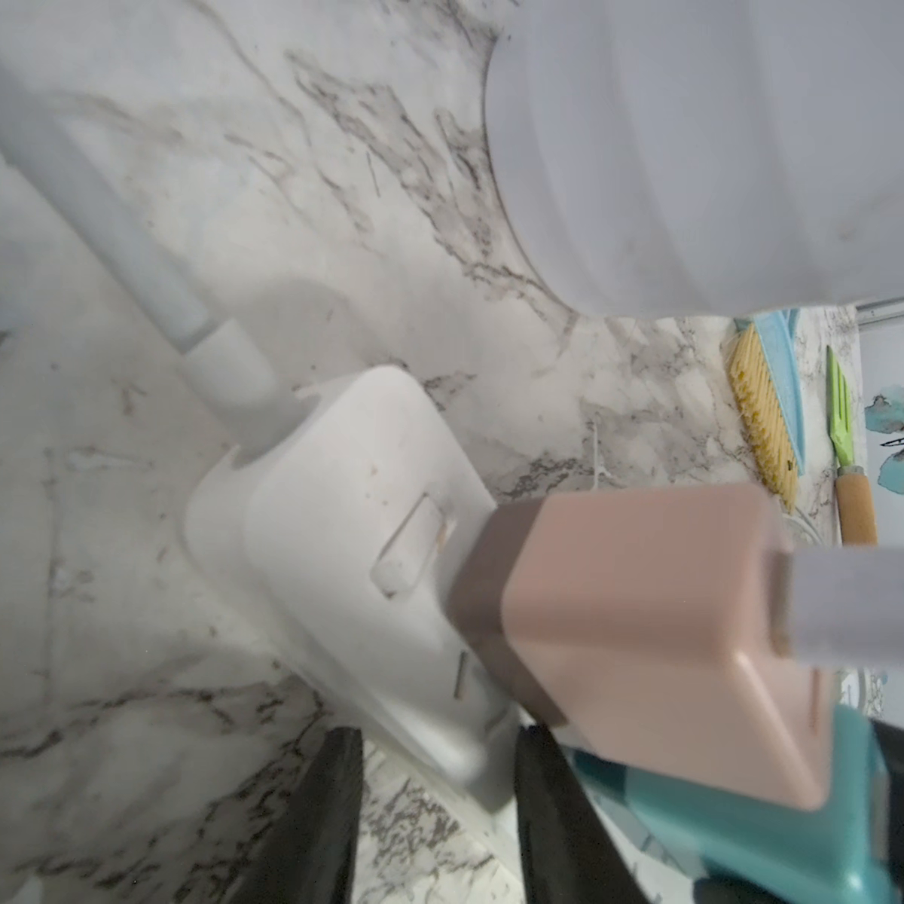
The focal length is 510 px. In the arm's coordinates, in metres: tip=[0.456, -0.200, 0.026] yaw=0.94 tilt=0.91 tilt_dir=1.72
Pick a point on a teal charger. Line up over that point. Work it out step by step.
Teal charger: pixel (754, 830)
Going straight down, the gripper lands at: (429, 747)
Error right in the image: about 0.026 m
Error up in the image: about -0.005 m
Image right, in the arm's axes = (cos(yaw), sin(yaw)) = (cos(0.94), sin(0.94)) = (0.590, 0.808)
Image up, in the arm's axes = (-sin(yaw), cos(yaw)) = (-0.808, 0.590)
Move = error right * image right + error up * image up = 0.026 * (0.590, 0.808) + (-0.005) * (-0.808, 0.590) = (0.019, 0.018) m
New position = tip + move = (0.456, -0.200) + (0.019, 0.018) = (0.475, -0.182) m
Length of the move = sqrt(0.019^2 + 0.018^2) = 0.026 m
Lined up before the move (within 0.02 m)? 0.026 >= 0.02, so no
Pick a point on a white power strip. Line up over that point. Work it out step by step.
White power strip: pixel (372, 509)
Going straight down, the gripper lands at: (429, 747)
Error right in the image: about -0.024 m
Error up in the image: about 0.041 m
Image right, in the arm's axes = (cos(yaw), sin(yaw)) = (cos(0.94), sin(0.94)) = (0.590, 0.808)
Image up, in the arm's axes = (-sin(yaw), cos(yaw)) = (-0.808, 0.590)
Move = error right * image right + error up * image up = -0.024 * (0.590, 0.808) + 0.041 * (-0.808, 0.590) = (-0.047, 0.005) m
New position = tip + move = (0.456, -0.200) + (-0.047, 0.005) = (0.409, -0.195) m
Length of the move = sqrt((-0.047)^2 + 0.005^2) = 0.047 m
Lined up before the move (within 0.02 m)? 0.047 >= 0.02, so no
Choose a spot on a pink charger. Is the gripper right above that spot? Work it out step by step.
Pink charger: pixel (638, 632)
Going straight down, the gripper lands at: (429, 747)
Error right in the image: about -0.006 m (as if seen from straight overhead; perspective puts the point's pixel right of the landing spot)
Error up in the image: about 0.027 m
Image right, in the arm's axes = (cos(yaw), sin(yaw)) = (cos(0.94), sin(0.94)) = (0.590, 0.808)
Image up, in the arm's axes = (-sin(yaw), cos(yaw)) = (-0.808, 0.590)
Move = error right * image right + error up * image up = -0.006 * (0.590, 0.808) + 0.027 * (-0.808, 0.590) = (-0.025, 0.011) m
New position = tip + move = (0.456, -0.200) + (-0.025, 0.011) = (0.431, -0.189) m
Length of the move = sqrt((-0.025)^2 + 0.011^2) = 0.027 m
Lined up (within 0.02 m)? 0.027 >= 0.02, so no
